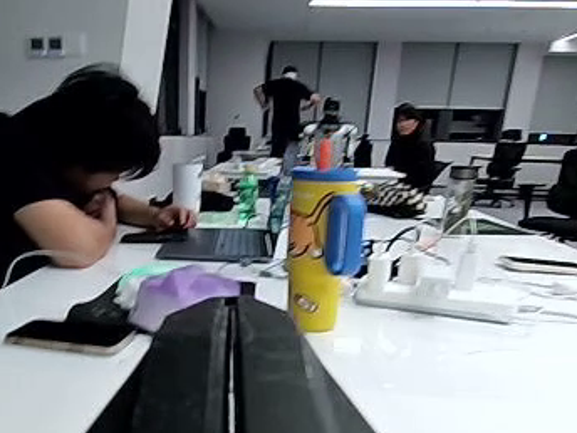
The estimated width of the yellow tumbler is 3.6 inches.
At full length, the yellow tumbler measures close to 8.2 inches.
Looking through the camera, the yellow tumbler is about 24.5 inches away.
